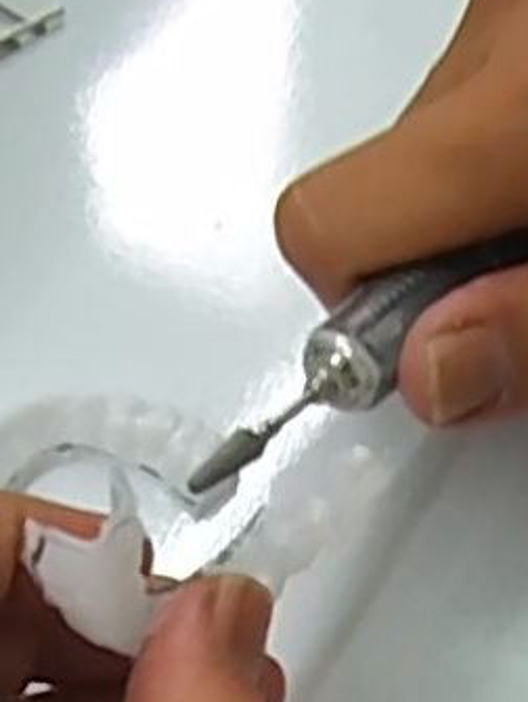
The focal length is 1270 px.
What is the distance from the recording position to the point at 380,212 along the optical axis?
212 millimetres

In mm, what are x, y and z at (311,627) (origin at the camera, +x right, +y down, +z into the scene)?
(9, 50, 224)

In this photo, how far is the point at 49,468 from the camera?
24.7 centimetres

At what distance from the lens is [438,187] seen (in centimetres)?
20.9

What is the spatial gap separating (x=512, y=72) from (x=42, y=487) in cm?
11.5

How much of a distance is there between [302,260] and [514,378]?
4.3cm

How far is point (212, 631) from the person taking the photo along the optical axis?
0.17m

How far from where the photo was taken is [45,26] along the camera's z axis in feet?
1.09

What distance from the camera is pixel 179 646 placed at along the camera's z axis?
0.544 ft

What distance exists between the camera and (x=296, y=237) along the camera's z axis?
223 millimetres

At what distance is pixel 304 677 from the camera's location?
221 millimetres

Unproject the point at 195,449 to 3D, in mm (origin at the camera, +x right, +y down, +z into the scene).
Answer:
(-13, 19, 244)

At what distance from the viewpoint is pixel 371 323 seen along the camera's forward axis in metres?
0.21

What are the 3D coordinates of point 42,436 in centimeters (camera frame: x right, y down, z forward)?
(-4.3, 1.7, 24.6)
